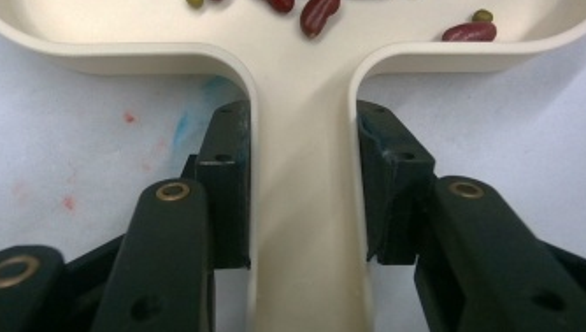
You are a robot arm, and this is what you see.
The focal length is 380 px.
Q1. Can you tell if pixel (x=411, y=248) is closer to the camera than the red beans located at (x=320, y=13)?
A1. Yes

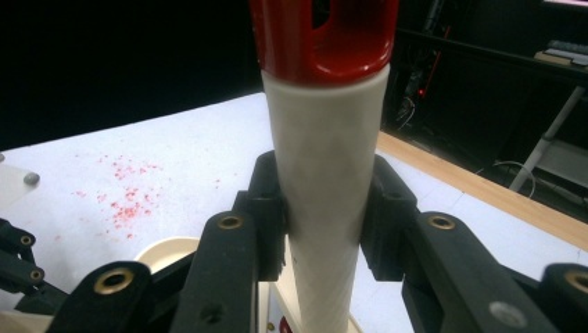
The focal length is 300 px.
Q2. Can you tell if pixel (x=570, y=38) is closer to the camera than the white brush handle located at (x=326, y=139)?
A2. No

